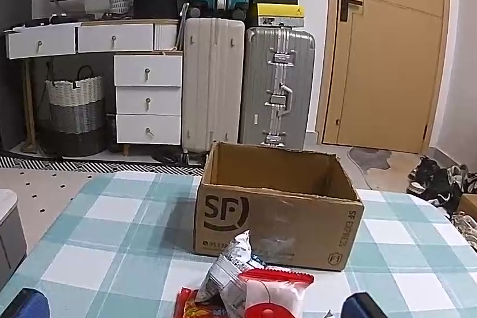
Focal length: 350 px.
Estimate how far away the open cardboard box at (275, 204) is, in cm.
51.9
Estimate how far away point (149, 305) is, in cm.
45.1
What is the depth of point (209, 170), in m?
0.584
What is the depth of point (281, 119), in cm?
202.0
